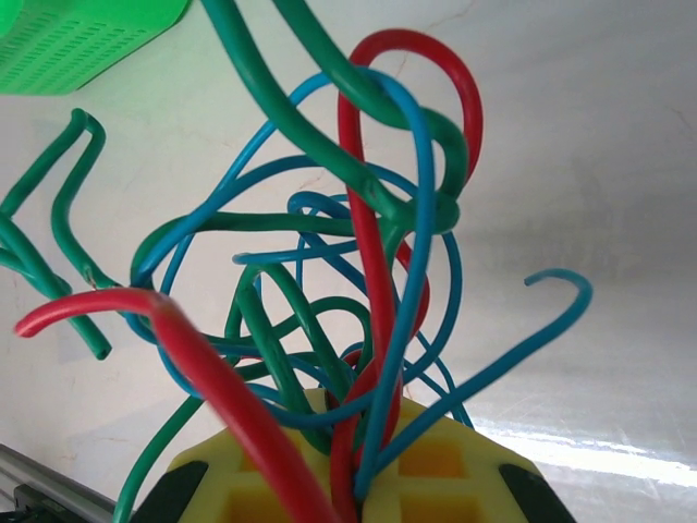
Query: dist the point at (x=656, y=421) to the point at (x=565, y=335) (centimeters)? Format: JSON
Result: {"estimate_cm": 3.5}
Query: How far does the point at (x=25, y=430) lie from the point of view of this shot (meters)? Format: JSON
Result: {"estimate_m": 0.478}
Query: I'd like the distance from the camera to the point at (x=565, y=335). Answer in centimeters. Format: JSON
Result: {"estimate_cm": 14.3}
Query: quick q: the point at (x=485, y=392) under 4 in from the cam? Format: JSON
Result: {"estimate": false}
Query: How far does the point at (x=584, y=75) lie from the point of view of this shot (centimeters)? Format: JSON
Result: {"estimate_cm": 13.5}
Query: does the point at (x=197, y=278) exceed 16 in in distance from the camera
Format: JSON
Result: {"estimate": false}
